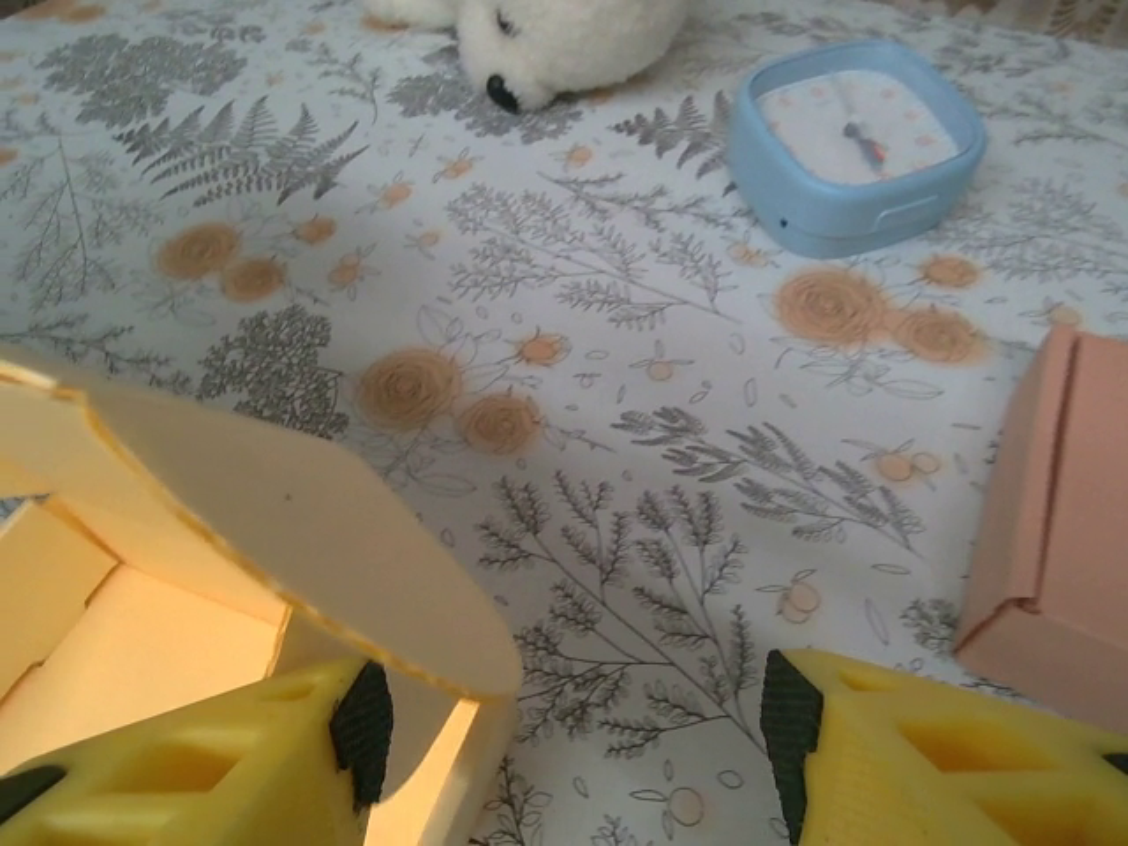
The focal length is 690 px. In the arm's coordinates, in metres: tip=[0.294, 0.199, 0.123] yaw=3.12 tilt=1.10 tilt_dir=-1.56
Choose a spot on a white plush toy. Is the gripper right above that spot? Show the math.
White plush toy: pixel (531, 51)
Going straight down, the gripper lands at: (604, 814)
Error right in the image ≈ -0.020 m
Error up in the image ≈ 0.330 m
Image right, in the arm's axes = (cos(yaw), sin(yaw)) = (cos(3.12), sin(3.12)) = (-1.000, 0.022)
Image up, in the arm's axes = (-sin(yaw), cos(yaw)) = (-0.022, -1.000)
Move = error right × image right + error up × image up = -0.020 × (-1.000, 0.022) + 0.330 × (-0.022, -1.000) = (0.013, -0.330) m
Goal = tip + move = (0.294, 0.199) + (0.013, -0.330) = (0.307, -0.131) m
Distance to move = √(0.013² + (-0.330)²) = 0.330 m
Lined up (within 0.02 m)? 0.330 ≥ 0.02, so no
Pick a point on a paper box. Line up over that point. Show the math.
Paper box: pixel (1044, 624)
Going straight down, the gripper lands at: (604, 814)
Error right in the image ≈ 0.108 m
Error up in the image ≈ 0.031 m
Image right, in the arm's axes = (cos(yaw), sin(yaw)) = (cos(3.12), sin(3.12)) = (-1.000, 0.022)
Image up, in the arm's axes = (-sin(yaw), cos(yaw)) = (-0.022, -1.000)
Move = error right × image right + error up × image up = 0.108 × (-1.000, 0.022) + 0.031 × (-0.022, -1.000) = (-0.109, -0.029) m
Goal = tip + move = (0.294, 0.199) + (-0.109, -0.029) = (0.185, 0.170) m
Distance to move = √((-0.109)² + (-0.029)²) = 0.113 m
Lined up before moving (within 0.02 m)? 0.113 ≥ 0.02, so no
